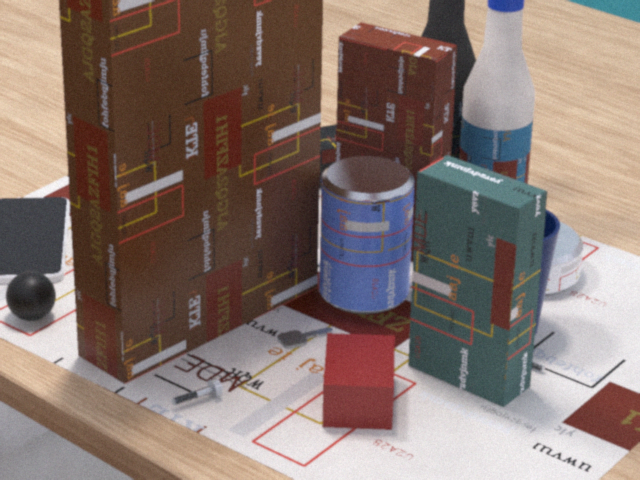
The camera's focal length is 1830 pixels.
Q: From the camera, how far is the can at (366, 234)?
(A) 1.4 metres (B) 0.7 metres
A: (A) 1.4 metres
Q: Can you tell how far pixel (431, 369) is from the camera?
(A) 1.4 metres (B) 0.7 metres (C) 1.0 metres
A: (A) 1.4 metres
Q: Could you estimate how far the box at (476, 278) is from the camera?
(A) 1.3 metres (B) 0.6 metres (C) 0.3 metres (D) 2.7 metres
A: (A) 1.3 metres
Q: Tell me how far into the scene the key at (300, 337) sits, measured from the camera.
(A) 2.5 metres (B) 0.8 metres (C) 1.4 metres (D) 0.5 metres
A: (C) 1.4 metres
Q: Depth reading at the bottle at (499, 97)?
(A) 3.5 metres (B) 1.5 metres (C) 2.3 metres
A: (B) 1.5 metres
